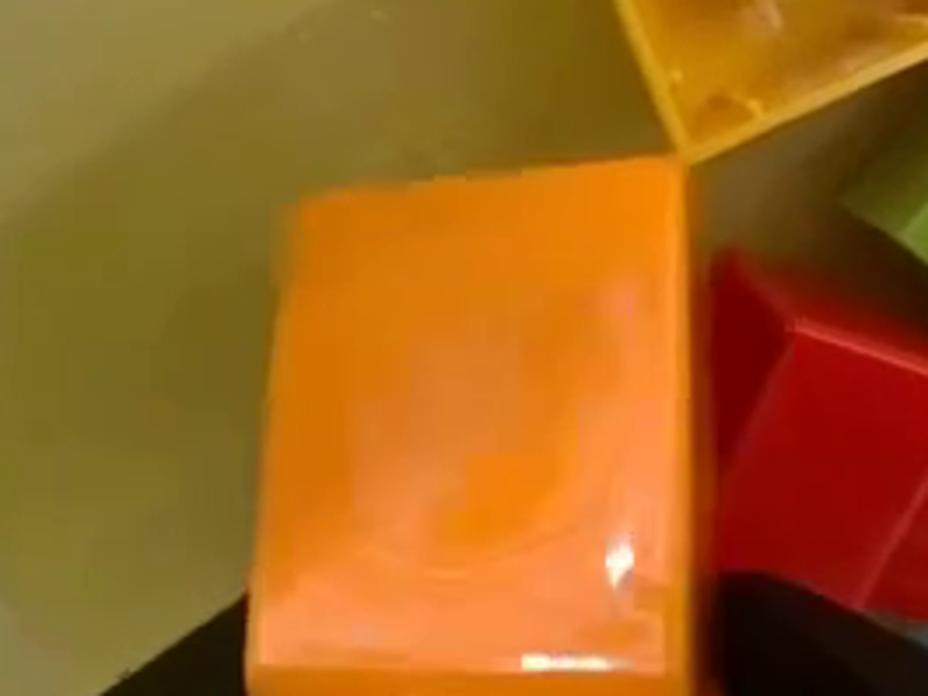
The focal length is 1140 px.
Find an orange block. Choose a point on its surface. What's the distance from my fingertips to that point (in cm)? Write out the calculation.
Where the fingertips would meet: pixel (524, 622), depth ≈ 11.0 cm
Orange block: pixel (474, 589), depth ≈ 7.5 cm
Forward = object depth − fingertip depth = 7.5 − 11.0 = -3.5 cm
Right of the fingertips ≈ -0.6 cm
Down from the fingertips ≈ -0.8 cm
Total distance = √(forward² + right² + down²) = √((-3.5)² + (-0.6)² + (-0.8)²) = 3.6 cm
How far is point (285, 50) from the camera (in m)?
0.120
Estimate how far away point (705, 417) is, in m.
0.095
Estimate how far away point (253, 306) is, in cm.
13.0
